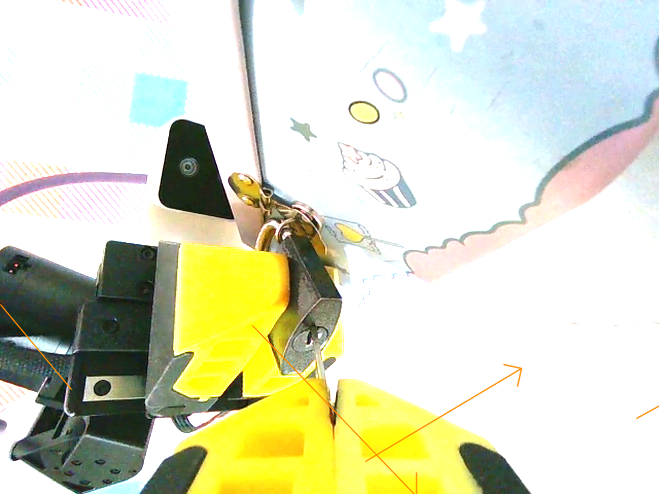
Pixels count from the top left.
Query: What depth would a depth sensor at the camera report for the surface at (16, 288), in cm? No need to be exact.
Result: Estimated at 20 centimetres.
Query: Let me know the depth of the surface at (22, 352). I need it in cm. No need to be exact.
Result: It's roughly 20 centimetres from the lens.
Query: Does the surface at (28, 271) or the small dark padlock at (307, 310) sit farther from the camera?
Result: I'd go with the surface at (28, 271).
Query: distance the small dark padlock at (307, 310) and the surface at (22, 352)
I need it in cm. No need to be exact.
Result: About 18 centimetres, straight-line.
